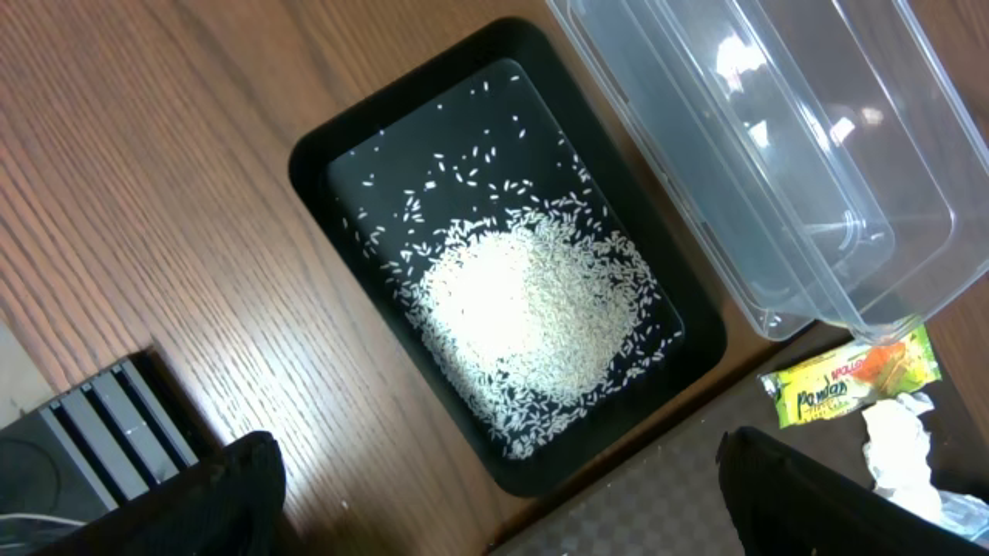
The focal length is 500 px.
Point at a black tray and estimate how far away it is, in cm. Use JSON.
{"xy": [506, 51], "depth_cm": 35.0}
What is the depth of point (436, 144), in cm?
34.6
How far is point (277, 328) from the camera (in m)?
0.333
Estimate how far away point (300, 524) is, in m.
0.337
